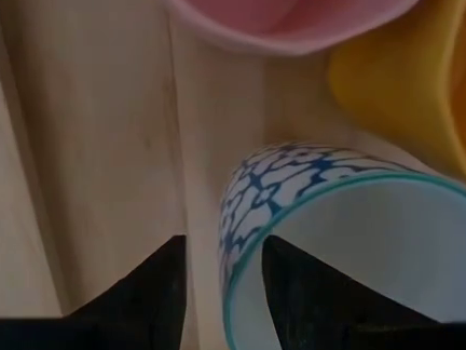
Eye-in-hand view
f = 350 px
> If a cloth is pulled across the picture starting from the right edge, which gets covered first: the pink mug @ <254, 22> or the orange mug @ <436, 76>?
the orange mug
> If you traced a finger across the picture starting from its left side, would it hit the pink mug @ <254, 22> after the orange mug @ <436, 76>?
no
